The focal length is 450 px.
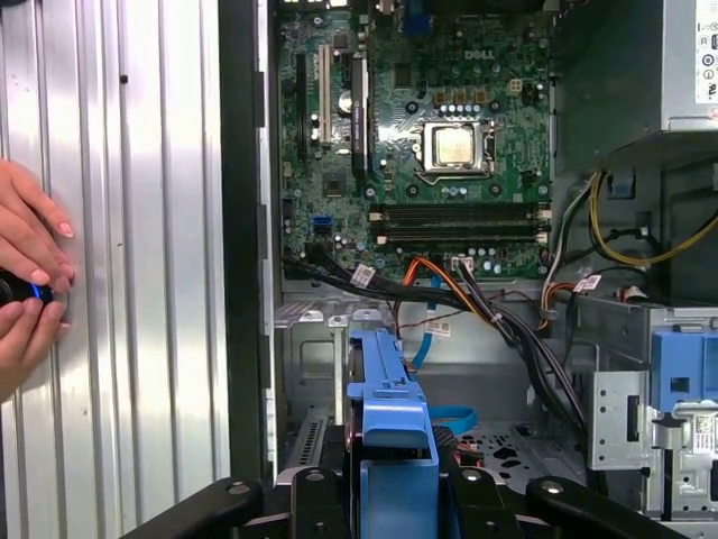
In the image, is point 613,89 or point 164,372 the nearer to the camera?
point 613,89

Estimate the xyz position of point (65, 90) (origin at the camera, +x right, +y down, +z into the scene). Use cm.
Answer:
(-28.2, -17.9, 42.5)

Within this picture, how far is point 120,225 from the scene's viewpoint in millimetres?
436

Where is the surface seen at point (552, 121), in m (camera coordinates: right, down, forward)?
(0.183, -0.144, 0.412)

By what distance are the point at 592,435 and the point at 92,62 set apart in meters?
0.523

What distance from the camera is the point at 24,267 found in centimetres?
39.3

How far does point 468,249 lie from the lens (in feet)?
1.333

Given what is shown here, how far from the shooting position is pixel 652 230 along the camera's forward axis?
0.417 m

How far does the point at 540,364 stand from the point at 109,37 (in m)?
0.485

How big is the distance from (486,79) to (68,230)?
16.71 inches

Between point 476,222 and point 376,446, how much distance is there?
317mm

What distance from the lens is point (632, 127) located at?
295 mm

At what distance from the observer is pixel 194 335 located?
1.436ft

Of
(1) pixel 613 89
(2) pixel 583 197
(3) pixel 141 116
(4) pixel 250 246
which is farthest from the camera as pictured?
(3) pixel 141 116

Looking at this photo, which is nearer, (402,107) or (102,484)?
(402,107)

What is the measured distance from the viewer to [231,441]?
10.28 inches

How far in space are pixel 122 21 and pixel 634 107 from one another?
0.450m

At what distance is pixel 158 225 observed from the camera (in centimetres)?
43.5

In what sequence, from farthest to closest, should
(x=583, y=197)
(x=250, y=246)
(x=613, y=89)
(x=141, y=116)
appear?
1. (x=141, y=116)
2. (x=583, y=197)
3. (x=613, y=89)
4. (x=250, y=246)

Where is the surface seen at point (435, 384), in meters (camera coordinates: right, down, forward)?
(0.078, 0.107, 0.438)

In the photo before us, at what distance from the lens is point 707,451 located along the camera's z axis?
268 mm

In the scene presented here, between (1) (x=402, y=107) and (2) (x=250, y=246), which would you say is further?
(1) (x=402, y=107)

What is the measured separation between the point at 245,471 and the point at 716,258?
1.283ft
